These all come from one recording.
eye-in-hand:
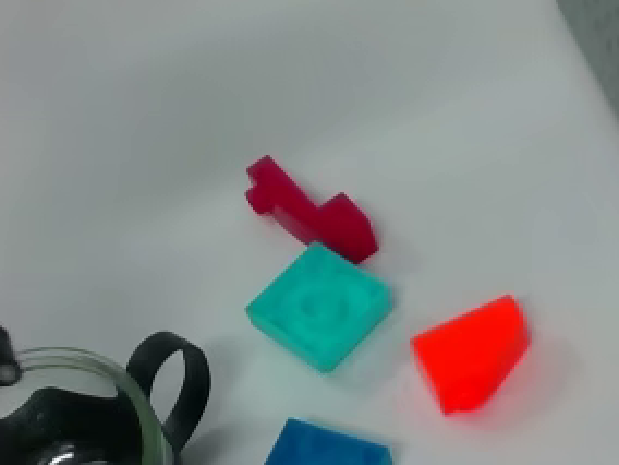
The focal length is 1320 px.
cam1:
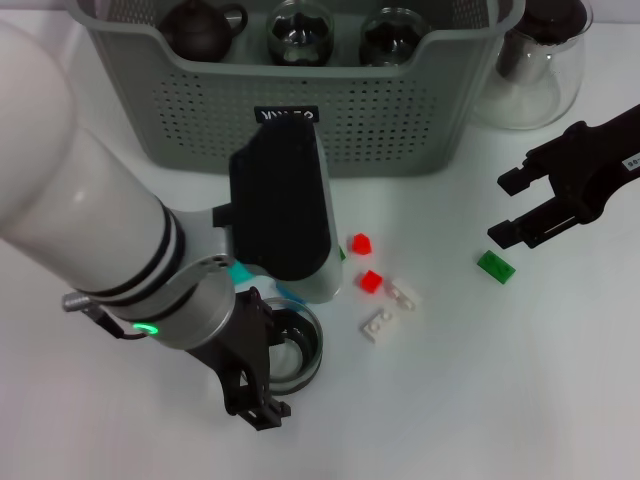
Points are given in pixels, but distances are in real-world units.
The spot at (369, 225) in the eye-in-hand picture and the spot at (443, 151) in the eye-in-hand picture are 0.044 meters apart.
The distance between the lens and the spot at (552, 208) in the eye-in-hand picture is 0.409 meters.
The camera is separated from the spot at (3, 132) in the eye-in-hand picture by 0.494 meters.
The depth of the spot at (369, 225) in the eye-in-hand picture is 0.408 meters.
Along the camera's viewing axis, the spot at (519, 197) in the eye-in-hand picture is 0.414 meters out.
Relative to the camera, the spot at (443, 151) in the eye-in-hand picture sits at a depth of 0.434 meters.
